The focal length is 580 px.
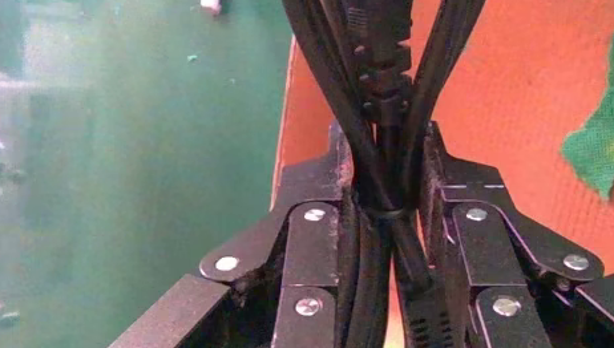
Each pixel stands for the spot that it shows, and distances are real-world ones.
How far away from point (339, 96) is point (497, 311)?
6.3cm

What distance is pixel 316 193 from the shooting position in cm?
12.7

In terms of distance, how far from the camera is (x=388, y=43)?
0.427 ft

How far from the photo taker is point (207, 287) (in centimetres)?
10.3

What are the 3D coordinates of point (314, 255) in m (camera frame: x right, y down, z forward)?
(0.002, 0.015, 0.107)

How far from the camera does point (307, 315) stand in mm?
94

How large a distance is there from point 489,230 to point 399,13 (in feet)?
0.171

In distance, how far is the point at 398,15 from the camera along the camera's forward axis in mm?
128

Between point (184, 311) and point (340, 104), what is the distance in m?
0.061

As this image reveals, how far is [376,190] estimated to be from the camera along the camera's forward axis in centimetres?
14.3

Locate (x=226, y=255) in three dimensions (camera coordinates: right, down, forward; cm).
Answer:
(-1.5, 1.5, 11.2)

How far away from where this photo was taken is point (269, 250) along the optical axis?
11.2 centimetres

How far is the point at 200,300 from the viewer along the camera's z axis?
101 millimetres

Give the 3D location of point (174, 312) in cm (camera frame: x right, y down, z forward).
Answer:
(-2.2, 2.3, 9.9)

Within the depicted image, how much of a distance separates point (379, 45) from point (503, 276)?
0.059 metres

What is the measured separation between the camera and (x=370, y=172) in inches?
5.55

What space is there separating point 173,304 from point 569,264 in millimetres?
71
